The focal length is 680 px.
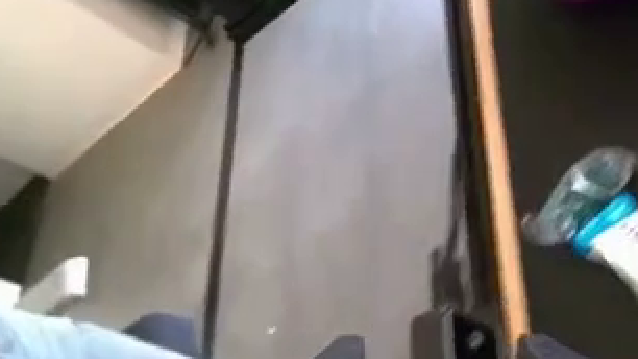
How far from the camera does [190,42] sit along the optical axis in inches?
125.14

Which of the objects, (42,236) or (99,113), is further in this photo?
(42,236)

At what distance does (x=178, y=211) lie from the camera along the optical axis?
261.7 cm

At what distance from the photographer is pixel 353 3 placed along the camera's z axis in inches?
89.77

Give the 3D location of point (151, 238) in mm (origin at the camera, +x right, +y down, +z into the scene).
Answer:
(-646, 237, 2696)

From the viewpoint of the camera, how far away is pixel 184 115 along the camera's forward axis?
9.576ft

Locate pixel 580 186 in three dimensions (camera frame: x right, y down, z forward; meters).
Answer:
(0.135, 0.004, 0.337)

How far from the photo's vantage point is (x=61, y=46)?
3000 millimetres

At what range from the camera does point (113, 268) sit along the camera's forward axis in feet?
9.36

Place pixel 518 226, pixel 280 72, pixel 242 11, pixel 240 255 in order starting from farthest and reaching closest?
1. pixel 280 72
2. pixel 240 255
3. pixel 242 11
4. pixel 518 226

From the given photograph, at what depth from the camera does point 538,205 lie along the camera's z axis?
37.3cm

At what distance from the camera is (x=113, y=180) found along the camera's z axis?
323.2 cm

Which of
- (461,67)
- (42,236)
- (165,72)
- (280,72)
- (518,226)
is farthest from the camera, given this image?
(42,236)

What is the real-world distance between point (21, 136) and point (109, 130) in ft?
1.29

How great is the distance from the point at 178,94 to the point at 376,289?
1.74 meters

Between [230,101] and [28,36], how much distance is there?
0.94 m

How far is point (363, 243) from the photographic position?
5.680ft

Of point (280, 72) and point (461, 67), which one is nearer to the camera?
point (461, 67)

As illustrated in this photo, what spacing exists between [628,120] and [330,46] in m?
1.96

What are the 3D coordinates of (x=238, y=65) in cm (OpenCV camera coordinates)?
(-30.5, -43.6, 273.8)

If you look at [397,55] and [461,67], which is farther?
[397,55]

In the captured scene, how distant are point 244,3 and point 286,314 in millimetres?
1262

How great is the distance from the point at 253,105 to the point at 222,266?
62.2cm
